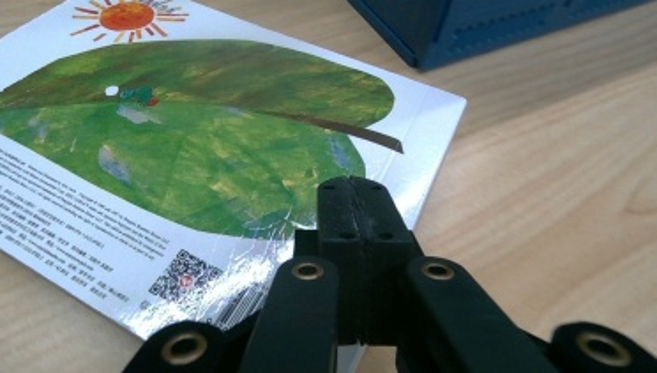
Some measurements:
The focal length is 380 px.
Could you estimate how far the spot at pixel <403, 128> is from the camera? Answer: 151 mm
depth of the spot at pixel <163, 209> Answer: 110 mm
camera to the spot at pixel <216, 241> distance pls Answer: 103 mm
